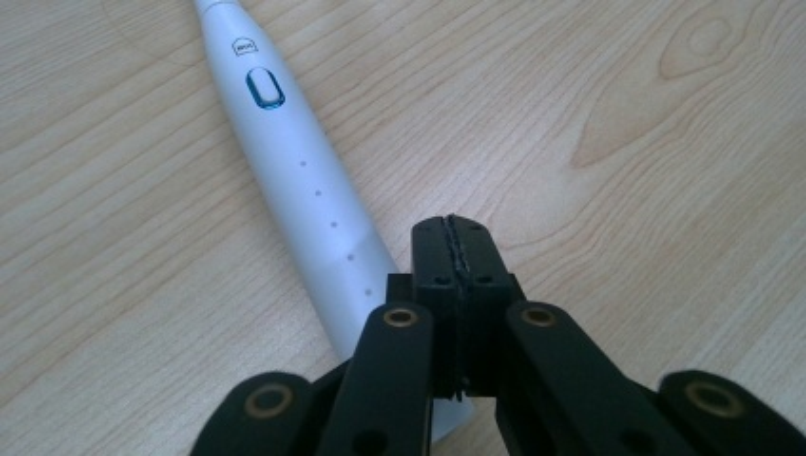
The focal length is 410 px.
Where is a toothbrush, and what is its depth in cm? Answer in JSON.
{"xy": [339, 253], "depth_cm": 11.3}
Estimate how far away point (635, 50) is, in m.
0.16
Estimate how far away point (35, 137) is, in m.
0.14
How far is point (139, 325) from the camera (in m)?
0.12
